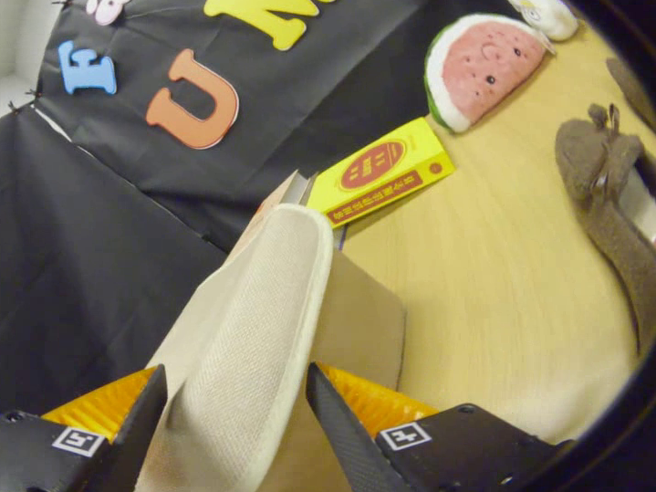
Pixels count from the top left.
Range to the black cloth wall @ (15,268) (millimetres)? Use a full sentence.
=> In this image, the depth of the black cloth wall @ (15,268) is roughly 550 millimetres.
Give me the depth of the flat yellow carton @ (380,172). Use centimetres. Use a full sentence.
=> The z-distance from the camera to the flat yellow carton @ (380,172) is 45.4 centimetres.
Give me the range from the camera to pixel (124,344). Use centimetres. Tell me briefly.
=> Pixel (124,344) sits 75.8 centimetres from the camera.
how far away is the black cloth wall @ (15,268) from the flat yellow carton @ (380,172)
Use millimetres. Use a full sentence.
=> The vector from the flat yellow carton @ (380,172) to the black cloth wall @ (15,268) has a length of 1125 millimetres.
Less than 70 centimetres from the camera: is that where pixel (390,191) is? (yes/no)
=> Yes
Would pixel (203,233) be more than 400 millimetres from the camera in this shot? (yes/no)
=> Yes
